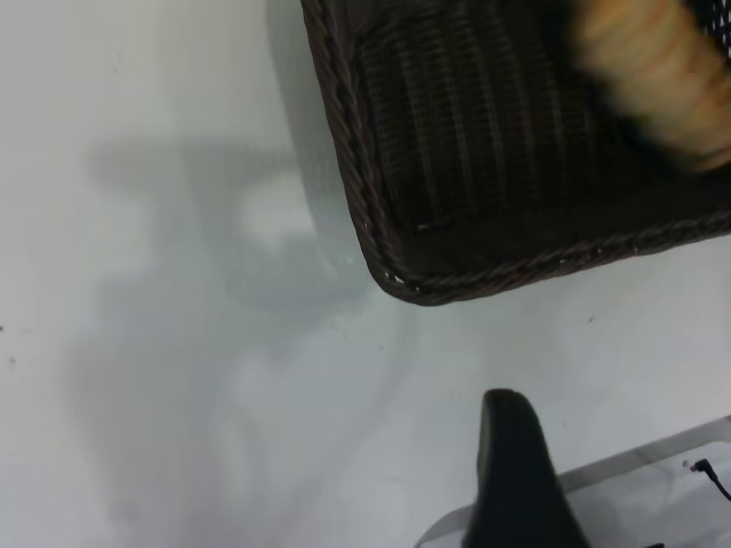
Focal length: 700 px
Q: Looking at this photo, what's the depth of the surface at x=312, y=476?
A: 0.467 m
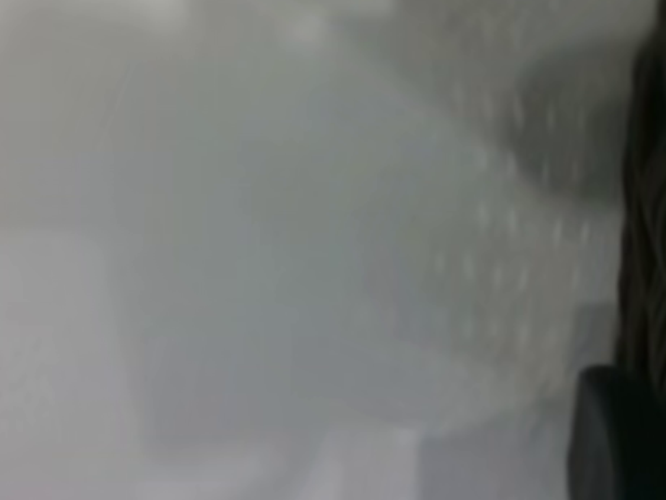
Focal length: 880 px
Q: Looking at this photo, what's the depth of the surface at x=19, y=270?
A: 0.162 m
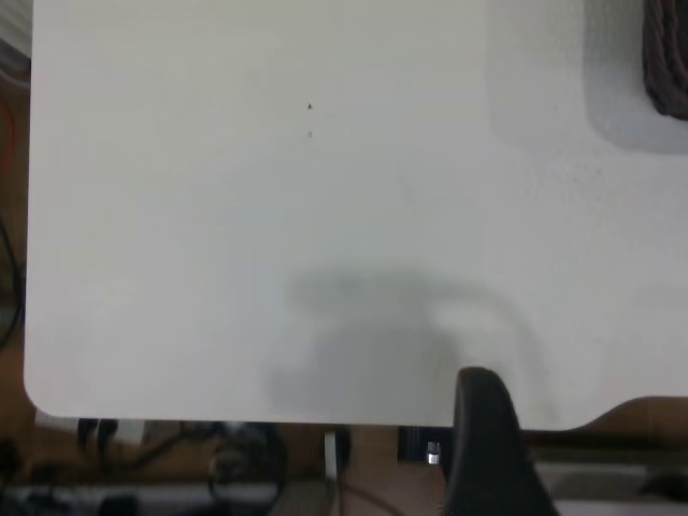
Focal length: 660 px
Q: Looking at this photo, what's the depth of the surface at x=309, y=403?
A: 0.480 m
